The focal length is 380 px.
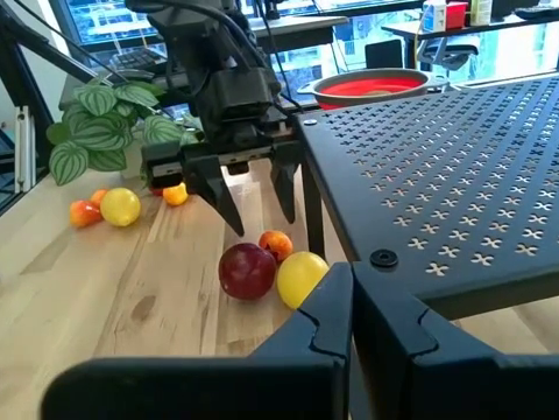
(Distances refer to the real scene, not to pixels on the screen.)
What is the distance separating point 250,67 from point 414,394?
0.339 m

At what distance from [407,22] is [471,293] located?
3503mm

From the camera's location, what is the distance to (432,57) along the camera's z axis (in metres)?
3.279

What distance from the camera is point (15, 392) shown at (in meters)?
0.289

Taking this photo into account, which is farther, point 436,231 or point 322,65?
point 322,65

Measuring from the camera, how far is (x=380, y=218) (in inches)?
6.05

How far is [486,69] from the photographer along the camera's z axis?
3.334 metres

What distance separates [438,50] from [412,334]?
148.18 inches

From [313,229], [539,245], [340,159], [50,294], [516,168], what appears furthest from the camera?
[50,294]

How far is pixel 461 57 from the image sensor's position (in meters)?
3.195

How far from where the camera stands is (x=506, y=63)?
3.305 meters

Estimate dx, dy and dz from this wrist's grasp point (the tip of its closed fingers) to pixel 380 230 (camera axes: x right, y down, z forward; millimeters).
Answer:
(18, -11, 40)

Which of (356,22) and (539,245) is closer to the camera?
(539,245)

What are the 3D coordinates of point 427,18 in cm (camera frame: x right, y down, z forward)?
(103.8, -134.0, 253.2)

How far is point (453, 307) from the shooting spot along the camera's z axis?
11.5 cm

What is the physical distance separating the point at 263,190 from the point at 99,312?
251 mm

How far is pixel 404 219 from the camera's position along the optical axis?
0.150m

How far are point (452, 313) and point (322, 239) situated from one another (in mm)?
241

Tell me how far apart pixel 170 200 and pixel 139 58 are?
3.038 ft

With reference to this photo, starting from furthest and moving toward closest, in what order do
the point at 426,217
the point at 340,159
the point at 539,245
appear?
the point at 340,159
the point at 426,217
the point at 539,245

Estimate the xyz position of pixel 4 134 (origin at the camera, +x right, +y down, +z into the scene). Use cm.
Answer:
(-207.9, -57.1, 309.5)

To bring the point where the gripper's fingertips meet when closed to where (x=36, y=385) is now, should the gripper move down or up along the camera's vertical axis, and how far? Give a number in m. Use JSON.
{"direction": "down", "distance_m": 0.108}

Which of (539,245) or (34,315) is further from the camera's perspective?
(34,315)

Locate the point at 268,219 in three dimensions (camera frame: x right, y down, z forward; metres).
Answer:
(-0.012, 0.012, 0.456)

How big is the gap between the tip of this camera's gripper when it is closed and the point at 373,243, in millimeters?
36

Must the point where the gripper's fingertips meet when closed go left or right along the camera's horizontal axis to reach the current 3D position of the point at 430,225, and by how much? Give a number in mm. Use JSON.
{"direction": "right", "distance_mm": 37}

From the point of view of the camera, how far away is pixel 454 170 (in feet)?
0.590
